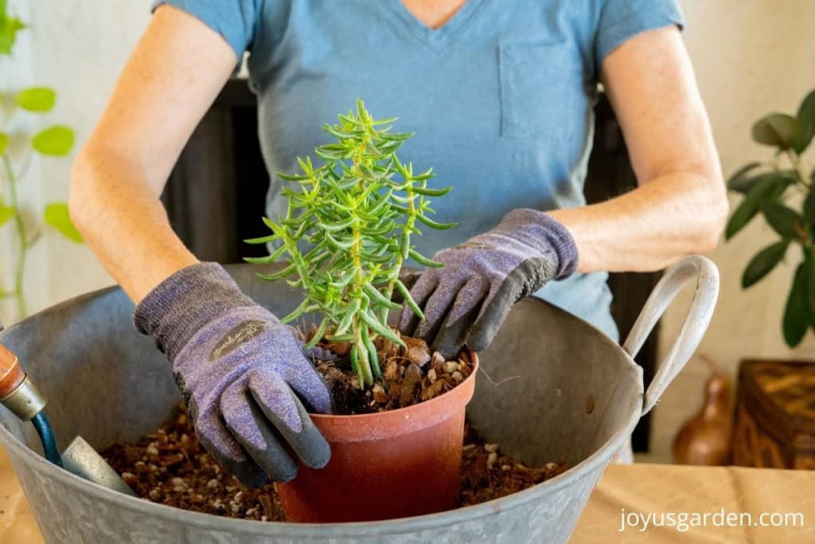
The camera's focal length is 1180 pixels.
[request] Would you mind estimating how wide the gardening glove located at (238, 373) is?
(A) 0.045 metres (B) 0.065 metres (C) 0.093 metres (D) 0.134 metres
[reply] (C) 0.093 metres
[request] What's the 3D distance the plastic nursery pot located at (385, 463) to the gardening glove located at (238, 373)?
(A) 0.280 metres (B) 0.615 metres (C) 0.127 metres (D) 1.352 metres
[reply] (C) 0.127 metres
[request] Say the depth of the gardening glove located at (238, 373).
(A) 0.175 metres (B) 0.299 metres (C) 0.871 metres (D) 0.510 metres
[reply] (C) 0.871 metres
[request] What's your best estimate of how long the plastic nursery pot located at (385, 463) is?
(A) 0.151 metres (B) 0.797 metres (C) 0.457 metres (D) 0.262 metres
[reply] (A) 0.151 metres
